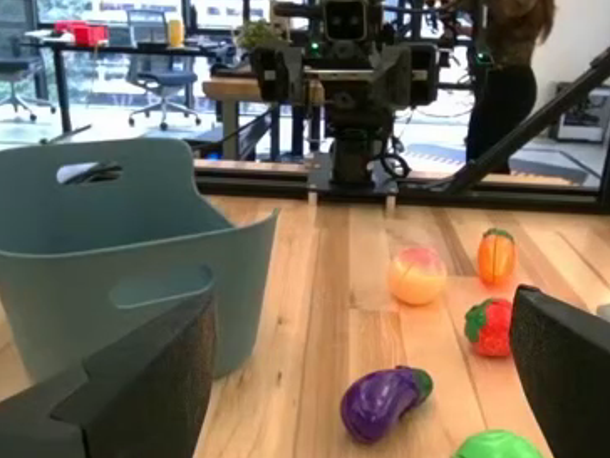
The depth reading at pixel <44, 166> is 51.1 centimetres.
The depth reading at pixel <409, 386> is 34.8 centimetres.
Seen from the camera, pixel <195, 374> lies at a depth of 9.1 centimetres.
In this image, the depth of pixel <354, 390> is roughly 33.9 centimetres.
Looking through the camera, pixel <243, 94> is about 212.1 centimetres away.
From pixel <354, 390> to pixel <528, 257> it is 35.6 centimetres.
